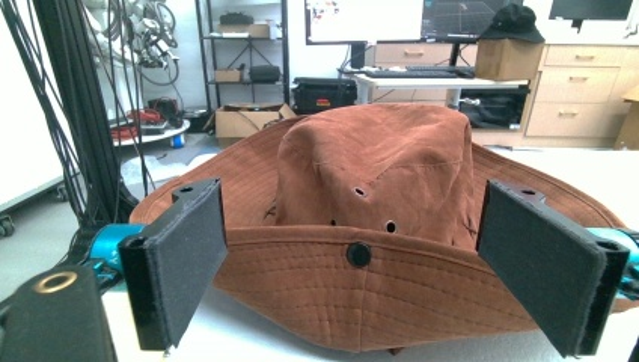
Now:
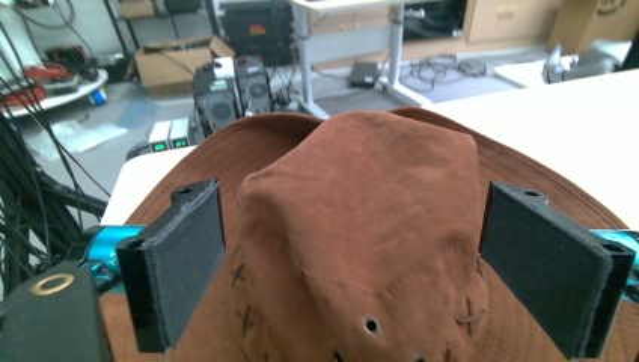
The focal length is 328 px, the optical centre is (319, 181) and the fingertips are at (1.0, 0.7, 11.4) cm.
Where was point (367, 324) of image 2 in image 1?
[356, 190]
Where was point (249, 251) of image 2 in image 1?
[283, 167]
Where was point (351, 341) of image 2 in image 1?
[343, 196]
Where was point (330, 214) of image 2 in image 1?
[346, 140]
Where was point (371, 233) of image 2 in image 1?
[373, 158]
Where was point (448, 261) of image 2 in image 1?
[426, 173]
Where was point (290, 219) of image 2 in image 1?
[316, 137]
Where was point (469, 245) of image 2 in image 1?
[446, 167]
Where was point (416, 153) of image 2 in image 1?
[419, 119]
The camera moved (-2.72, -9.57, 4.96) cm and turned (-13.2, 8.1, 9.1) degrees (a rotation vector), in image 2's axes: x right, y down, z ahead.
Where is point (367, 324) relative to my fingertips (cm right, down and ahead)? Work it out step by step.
In image 1: (356, 190)
Lens distortion: small
With the camera's turn undone = (356, 190) rotated by (13.2, -8.1, -9.1) degrees = (305, 111)
Parallax in y = 111 - 324 = -213 px
Pixels from centre = 111 - 181 = -70 px
Depth = (focal length * move down - pixels from centre * move ahead) / parallax = (328 * (-9.57) - (-70) * 4.96) / (-213) = (-3138.96 - (-347.2)) / (-213) = -2791.76 / (-213) = 13.1 cm
Right of the camera = (x - centre x) * depth / focal length = (367 - 319) * 13.1 / 328 = 1.9 cm
Down from the camera = (y - centre y) * depth / focal length = (324 - 181) * 13.1 / 328 = 5.7 cm
From the fingertips = (right, down, depth) - fingertips = (1.9, 5.7, 13.1) - (1.0, 0.7, 11.4) = (0.9, 5.0, 1.7) cm
Between the fingers? no
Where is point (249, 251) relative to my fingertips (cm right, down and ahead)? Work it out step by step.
In image 1: (283, 167)
Lens distortion: small
With the camera's turn undone = (283, 167) rotated by (13.2, -8.1, -9.1) degrees = (225, 98)
Parallax in y = 98 - 251 = -153 px
Pixels from centre = 98 - 181 = -83 px
Depth = (focal length * move down - pixels from centre * move ahead) / parallax = (328 * (-9.57) - (-83) * 4.96) / (-153) = (-3138.96 - (-411.68)) / (-153) = -2727.28 / (-153) = 17.8 cm
Right of the camera = (x - centre x) * depth / focal length = (249 - 319) * 17.8 / 328 = -3.8 cm
Down from the camera = (y - centre y) * depth / focal length = (251 - 181) * 17.8 / 328 = 3.8 cm
From the fingertips = (right, down, depth) - fingertips = (-3.8, 3.8, 17.8) - (1.0, 0.7, 11.4) = (-4.8, 3.1, 6.4) cm
Between the fingers? no
